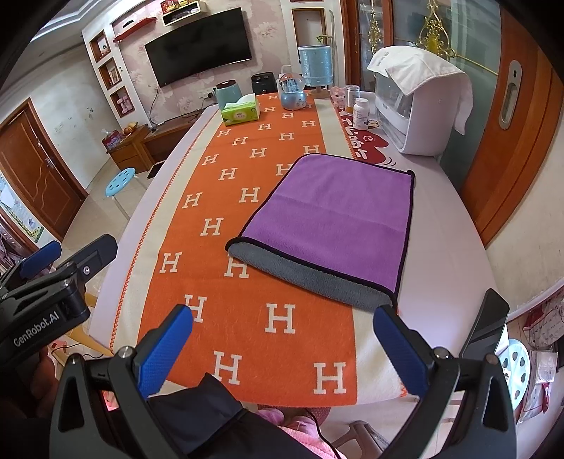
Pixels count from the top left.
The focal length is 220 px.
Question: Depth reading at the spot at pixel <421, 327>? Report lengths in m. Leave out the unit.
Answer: 0.266

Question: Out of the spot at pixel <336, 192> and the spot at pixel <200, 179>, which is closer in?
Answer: spot at pixel <336, 192>

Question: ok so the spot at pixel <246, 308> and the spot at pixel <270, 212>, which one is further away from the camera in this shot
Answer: spot at pixel <270, 212>

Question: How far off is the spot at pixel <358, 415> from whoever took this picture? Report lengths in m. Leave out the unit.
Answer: 0.731

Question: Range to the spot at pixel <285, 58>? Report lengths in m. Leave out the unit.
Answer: 1.590

